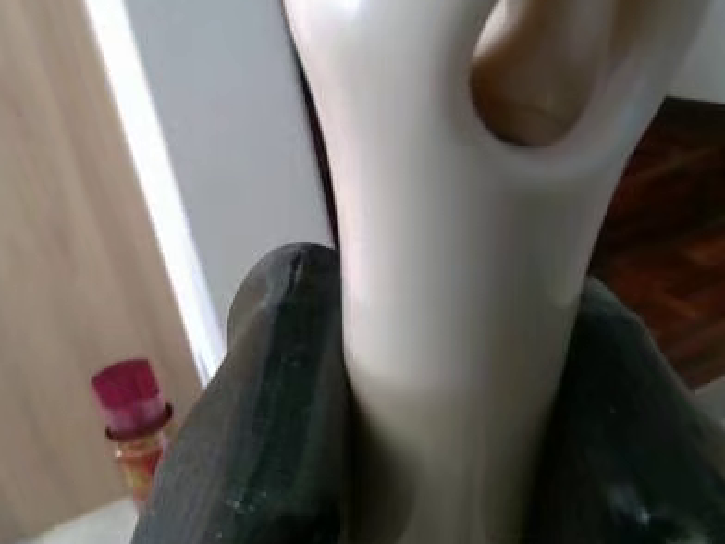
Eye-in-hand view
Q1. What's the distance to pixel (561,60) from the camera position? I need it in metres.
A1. 0.060 metres.

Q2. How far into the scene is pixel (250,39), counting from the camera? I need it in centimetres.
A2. 70.9 centimetres.

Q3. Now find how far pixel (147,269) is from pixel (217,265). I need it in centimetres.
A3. 42.2 centimetres.

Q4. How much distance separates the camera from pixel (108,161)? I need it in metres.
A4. 1.081 metres.

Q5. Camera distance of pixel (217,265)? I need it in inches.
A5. 30.6 inches.

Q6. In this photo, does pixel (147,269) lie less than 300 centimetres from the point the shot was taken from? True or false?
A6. True.

